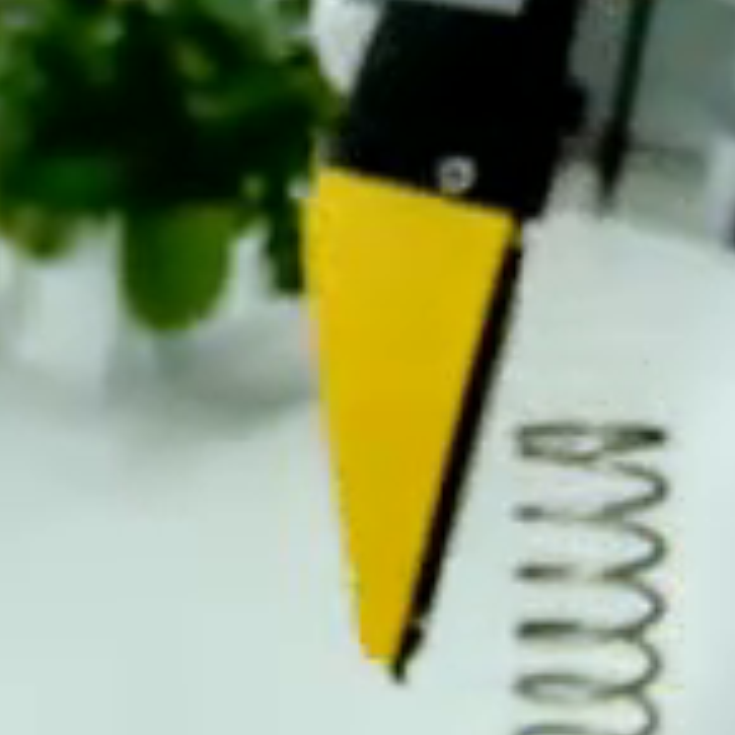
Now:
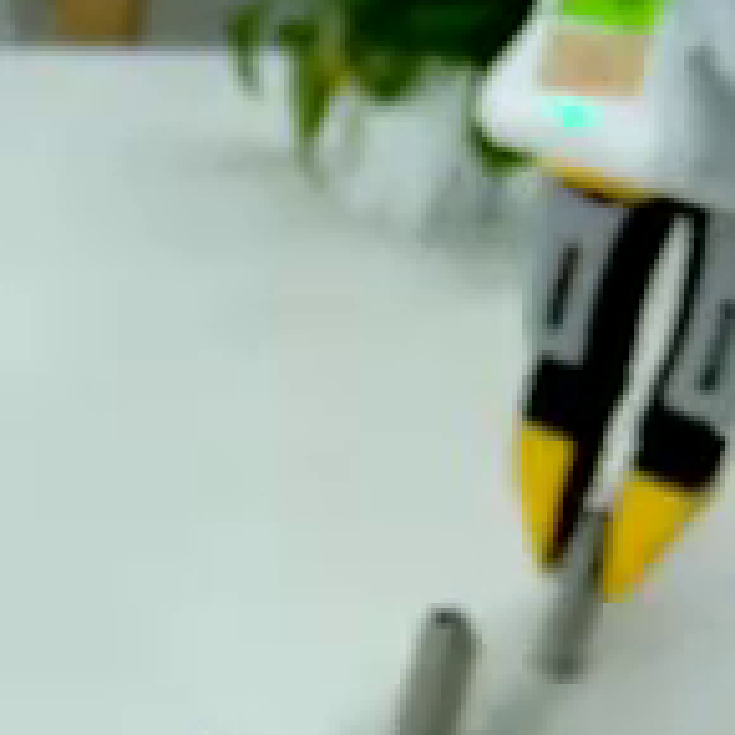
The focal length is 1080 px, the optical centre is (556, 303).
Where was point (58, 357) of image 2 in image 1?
out of view
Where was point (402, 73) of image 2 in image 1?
[55, 232]
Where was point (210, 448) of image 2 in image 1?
out of view
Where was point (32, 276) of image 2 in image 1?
out of view
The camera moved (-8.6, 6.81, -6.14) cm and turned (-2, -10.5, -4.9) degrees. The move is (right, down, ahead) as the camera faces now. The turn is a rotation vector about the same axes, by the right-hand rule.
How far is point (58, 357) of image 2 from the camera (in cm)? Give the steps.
Same point in image 1: out of view, so can't triangulate
Depth by eye ~ 44.6 cm
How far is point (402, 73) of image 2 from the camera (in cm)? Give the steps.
Same point in image 1: (55, 232)
Lens distortion: too large to triangulate
Depth by eye ~ 74.1 cm
